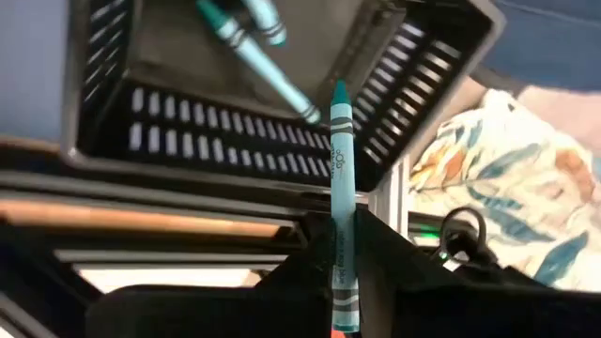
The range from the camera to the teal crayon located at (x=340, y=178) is 10.5 centimetres.
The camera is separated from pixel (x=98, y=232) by 19.8 centimetres.
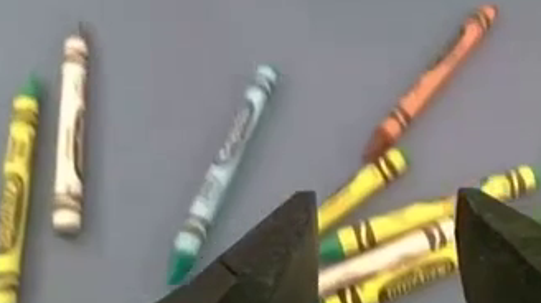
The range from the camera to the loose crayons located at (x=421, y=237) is 18.4 centimetres.
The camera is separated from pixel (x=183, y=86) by 22.1 centimetres.
